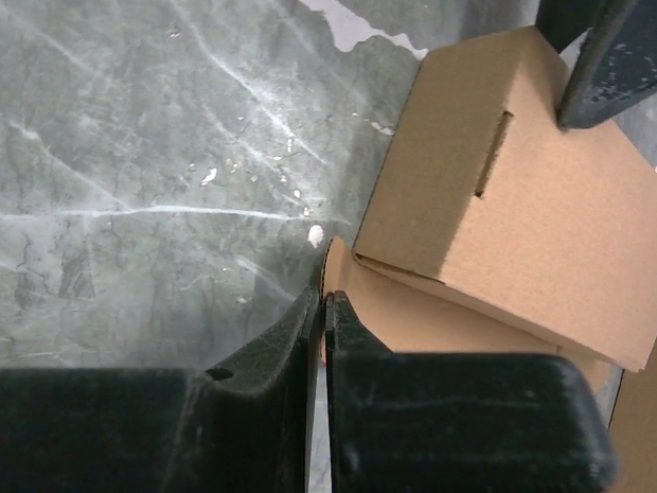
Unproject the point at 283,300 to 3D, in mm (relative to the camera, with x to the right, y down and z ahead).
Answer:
(-17, 21, 163)

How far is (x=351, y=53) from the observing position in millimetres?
159

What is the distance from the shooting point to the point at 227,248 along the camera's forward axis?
148mm

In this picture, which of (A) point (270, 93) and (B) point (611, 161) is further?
(B) point (611, 161)

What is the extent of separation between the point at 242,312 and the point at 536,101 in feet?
0.42

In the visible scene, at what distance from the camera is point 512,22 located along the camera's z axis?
200mm

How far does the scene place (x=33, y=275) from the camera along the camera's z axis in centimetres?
12.1

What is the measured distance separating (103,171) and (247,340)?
7.6 centimetres

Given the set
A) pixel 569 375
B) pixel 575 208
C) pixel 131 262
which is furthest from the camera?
pixel 575 208

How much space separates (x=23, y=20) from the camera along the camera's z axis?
11.0 centimetres

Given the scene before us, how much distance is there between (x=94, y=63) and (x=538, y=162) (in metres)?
0.14

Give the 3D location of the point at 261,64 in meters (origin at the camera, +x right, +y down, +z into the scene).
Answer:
(-0.023, -0.062, 0.143)

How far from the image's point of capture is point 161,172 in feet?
0.44

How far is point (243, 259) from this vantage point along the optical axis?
0.15 m

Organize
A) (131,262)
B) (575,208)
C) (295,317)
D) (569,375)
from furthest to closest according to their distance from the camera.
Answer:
1. (575,208)
2. (131,262)
3. (295,317)
4. (569,375)

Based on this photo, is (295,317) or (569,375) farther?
(295,317)

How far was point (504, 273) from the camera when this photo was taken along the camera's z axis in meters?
0.14

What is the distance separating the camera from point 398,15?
167 mm

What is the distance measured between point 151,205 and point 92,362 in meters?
0.05

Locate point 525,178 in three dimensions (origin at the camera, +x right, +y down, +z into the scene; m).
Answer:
(0.068, -0.023, 0.142)

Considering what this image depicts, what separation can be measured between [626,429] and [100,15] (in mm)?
427

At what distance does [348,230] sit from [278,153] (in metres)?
0.04

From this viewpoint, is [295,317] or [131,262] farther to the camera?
[131,262]
